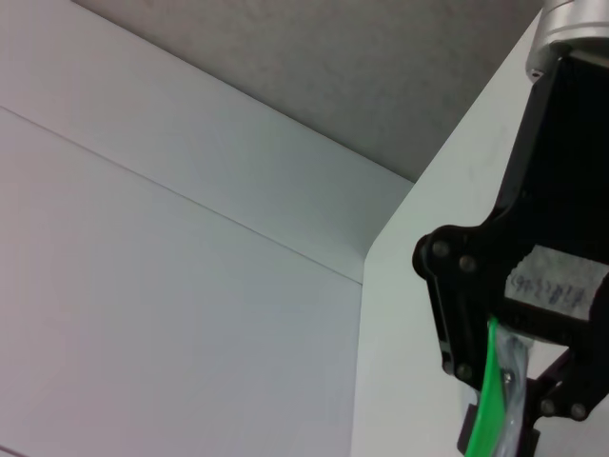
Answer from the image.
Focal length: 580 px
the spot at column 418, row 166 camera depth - 1.169 m.
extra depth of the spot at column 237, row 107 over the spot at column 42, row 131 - 0.332 m.
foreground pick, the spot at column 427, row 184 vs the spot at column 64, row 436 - The spot at column 64, row 436.
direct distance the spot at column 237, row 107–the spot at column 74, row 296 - 0.586 m.
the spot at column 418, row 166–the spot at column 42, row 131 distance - 0.717 m.
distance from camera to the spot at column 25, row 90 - 0.759 m.
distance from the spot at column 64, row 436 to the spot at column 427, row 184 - 0.514 m.
